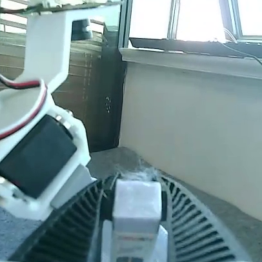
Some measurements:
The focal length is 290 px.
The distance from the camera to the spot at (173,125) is 64.0 cm.
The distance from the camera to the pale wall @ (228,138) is 53.9 cm.
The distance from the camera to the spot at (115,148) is 80.5 cm.
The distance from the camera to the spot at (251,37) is 66.3 cm.
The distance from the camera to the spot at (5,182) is 12.4 cm.
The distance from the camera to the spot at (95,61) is 71.5 cm.
